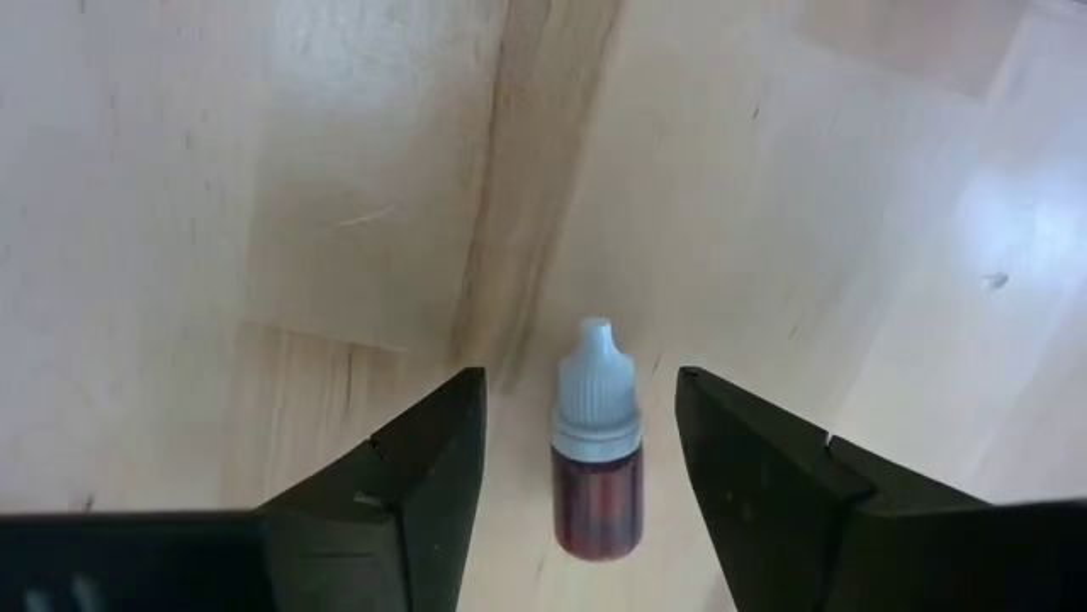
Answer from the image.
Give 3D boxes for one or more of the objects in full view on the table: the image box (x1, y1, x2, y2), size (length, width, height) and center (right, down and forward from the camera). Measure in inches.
small dropper bottle: [552, 318, 642, 561], [1.8, 0.7, 0.8], [0.4, 1.0, 4.4] in

